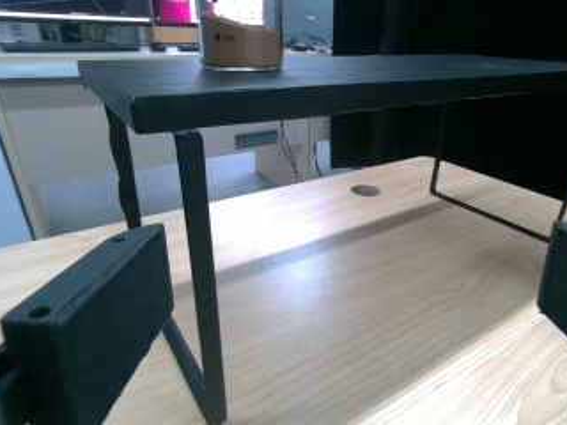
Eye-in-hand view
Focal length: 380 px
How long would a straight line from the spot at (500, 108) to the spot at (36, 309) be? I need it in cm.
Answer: 151.7 cm.
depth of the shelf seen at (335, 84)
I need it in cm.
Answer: 20.6 cm.
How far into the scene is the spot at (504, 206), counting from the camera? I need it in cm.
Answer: 59.6 cm.
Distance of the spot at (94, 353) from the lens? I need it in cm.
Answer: 6.7 cm.
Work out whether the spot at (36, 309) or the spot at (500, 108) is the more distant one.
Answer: The spot at (500, 108).
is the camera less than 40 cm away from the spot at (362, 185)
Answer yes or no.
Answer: No.
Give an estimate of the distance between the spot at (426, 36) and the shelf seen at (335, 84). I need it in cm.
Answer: 158.2 cm.
